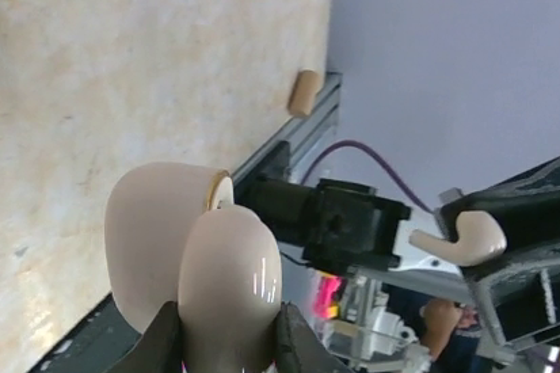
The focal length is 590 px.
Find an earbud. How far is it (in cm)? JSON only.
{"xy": [479, 244], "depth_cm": 18.8}
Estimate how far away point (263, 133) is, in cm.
61.5
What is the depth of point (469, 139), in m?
0.784
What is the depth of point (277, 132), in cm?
65.4
